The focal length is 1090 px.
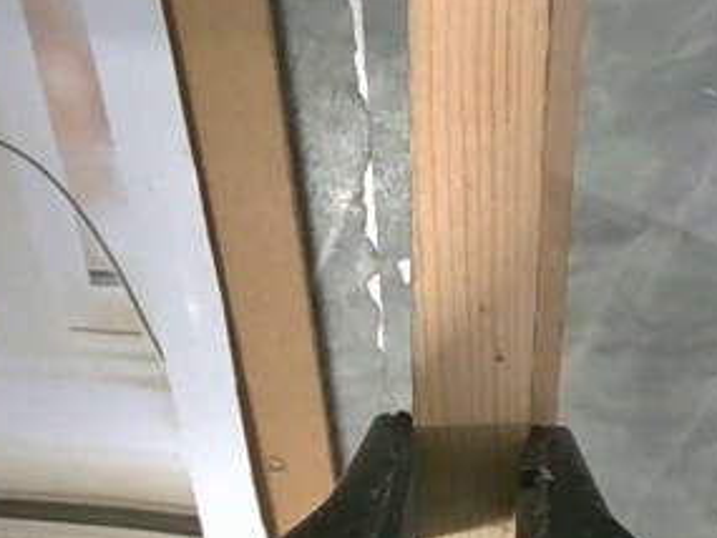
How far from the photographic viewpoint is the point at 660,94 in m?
0.188

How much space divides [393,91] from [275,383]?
7.1 cm

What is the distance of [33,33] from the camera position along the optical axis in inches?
8.31

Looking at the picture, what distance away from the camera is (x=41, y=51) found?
21.3 cm

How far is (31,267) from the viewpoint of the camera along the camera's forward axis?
0.238 metres

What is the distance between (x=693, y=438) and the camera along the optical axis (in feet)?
0.719

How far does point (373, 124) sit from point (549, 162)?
0.089 meters

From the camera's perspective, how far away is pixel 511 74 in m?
0.114

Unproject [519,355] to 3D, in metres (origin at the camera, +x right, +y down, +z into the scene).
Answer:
(0.020, 0.010, 0.129)

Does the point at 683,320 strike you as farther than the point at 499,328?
Yes

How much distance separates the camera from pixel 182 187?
0.218 meters

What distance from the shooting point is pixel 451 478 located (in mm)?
124

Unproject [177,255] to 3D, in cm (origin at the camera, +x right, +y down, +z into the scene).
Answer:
(-3.5, -0.3, 22.6)

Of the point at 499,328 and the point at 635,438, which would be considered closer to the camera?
the point at 499,328

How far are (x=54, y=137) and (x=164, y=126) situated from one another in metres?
0.023

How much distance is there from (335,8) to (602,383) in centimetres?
9.0

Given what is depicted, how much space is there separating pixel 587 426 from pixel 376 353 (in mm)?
47

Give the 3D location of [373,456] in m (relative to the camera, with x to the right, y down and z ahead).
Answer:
(0.002, 0.022, 0.126)

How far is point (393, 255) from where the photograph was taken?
0.218 meters

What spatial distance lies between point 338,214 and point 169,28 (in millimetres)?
46
